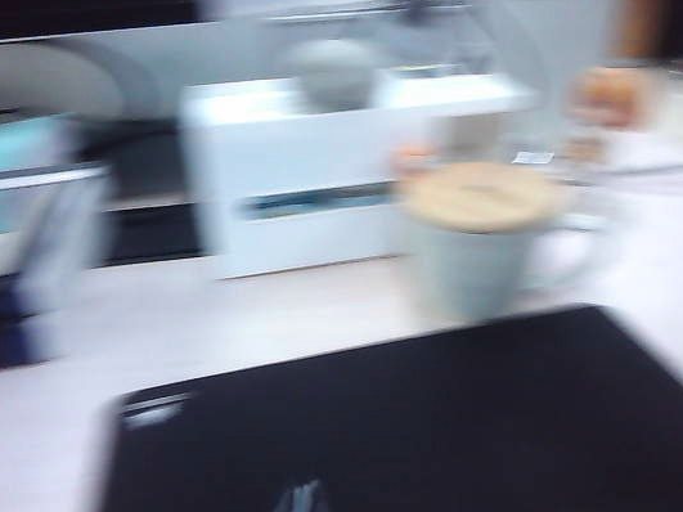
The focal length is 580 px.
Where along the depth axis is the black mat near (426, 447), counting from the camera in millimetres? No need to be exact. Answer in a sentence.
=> That's 299 mm.
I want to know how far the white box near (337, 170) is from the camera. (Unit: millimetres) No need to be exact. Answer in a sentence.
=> It's about 429 mm away.
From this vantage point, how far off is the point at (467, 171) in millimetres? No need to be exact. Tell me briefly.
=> About 419 mm from the camera.
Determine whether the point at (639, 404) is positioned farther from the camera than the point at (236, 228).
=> Nope
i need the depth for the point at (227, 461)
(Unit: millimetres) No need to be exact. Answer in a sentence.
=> Its depth is about 299 mm.
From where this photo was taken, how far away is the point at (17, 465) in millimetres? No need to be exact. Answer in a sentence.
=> That's 309 mm.
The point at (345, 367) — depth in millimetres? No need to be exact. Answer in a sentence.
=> I'd say 357 mm.
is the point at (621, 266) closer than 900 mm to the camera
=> Yep
